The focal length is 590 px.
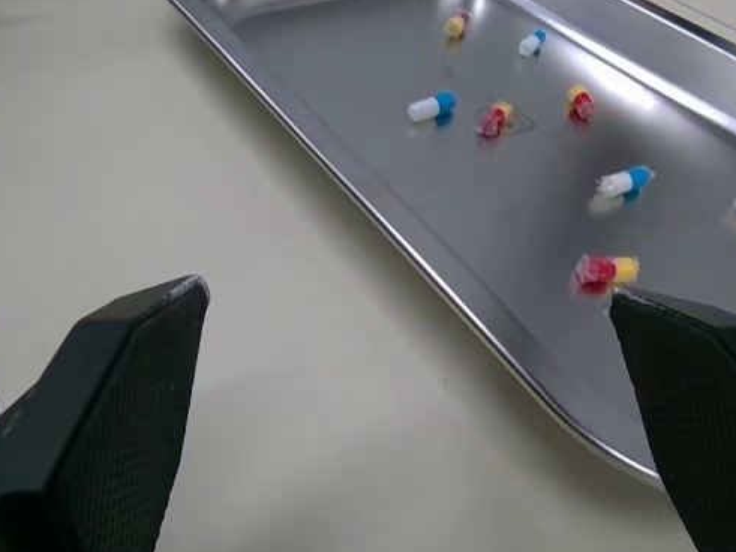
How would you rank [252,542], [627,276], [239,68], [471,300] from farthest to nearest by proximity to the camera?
[239,68] > [627,276] > [471,300] > [252,542]

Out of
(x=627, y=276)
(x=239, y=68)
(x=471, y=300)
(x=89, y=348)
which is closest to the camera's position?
(x=89, y=348)

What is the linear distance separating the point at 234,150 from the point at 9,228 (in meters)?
0.076

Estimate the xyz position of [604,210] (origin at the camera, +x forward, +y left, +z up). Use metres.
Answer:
(0.208, -0.084, 0.023)

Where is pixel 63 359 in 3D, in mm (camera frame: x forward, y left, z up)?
(68, 36, -10)

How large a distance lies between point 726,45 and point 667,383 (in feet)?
0.798

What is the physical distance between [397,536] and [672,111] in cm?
23.0

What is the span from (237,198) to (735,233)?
0.576ft

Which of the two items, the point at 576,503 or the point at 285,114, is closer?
the point at 576,503

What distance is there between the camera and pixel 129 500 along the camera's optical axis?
69 mm

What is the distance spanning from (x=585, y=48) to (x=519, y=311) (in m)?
0.191

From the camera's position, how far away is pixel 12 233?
0.173 meters

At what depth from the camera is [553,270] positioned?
184mm

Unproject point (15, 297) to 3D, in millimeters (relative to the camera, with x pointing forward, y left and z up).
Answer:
(157, 96, -6)

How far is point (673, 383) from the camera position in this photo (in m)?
0.083

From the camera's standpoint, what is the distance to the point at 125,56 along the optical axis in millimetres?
247

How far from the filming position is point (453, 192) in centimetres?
20.5

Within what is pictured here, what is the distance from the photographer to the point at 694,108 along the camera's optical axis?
26.4 centimetres

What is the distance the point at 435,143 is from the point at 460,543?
0.485 feet

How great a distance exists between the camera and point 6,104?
0.217m

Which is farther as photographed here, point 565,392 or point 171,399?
point 565,392

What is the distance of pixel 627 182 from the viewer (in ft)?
0.698

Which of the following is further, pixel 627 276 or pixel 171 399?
pixel 627 276
